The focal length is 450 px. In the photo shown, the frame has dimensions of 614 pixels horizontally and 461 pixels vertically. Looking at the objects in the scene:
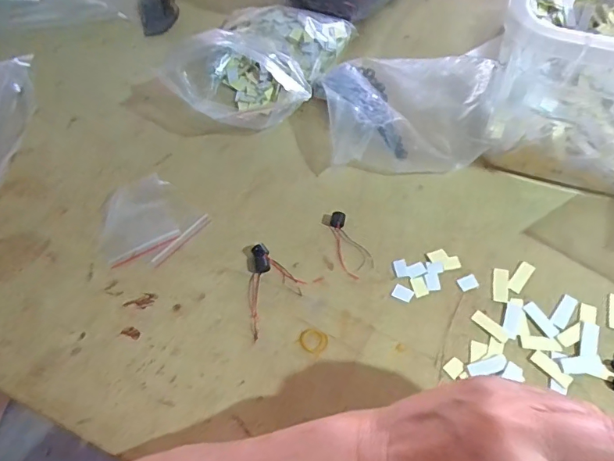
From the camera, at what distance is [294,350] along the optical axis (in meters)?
0.327

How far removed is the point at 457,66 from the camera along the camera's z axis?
0.409 metres

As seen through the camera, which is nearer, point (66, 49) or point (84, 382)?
point (84, 382)

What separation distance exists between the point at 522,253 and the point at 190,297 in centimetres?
26.5

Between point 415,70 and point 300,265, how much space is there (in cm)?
21.5

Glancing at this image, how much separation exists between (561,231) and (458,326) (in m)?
0.125

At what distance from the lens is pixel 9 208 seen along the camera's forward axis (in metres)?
0.400

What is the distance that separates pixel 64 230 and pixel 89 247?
3.0 cm

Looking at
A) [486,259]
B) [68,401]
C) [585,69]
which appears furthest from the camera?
[585,69]

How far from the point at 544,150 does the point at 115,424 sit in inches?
15.28

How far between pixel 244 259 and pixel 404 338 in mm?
140

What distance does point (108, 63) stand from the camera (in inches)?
20.08

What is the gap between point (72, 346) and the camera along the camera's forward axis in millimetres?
334

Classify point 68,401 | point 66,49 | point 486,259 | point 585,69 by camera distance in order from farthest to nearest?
point 66,49 > point 585,69 > point 486,259 > point 68,401

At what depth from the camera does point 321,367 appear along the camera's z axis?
31.9 cm

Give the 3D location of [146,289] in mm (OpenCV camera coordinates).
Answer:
(-127, 47, 356)

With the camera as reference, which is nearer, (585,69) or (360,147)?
(360,147)

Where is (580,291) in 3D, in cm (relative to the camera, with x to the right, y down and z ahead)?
(20.8, 4.6, 34.2)

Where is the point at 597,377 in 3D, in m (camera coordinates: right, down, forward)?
(0.199, 0.101, 0.309)

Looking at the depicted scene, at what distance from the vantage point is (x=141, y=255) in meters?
0.373

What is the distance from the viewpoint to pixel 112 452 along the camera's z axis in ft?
0.966

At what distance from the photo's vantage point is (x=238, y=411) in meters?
0.306

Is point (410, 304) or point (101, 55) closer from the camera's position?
point (410, 304)
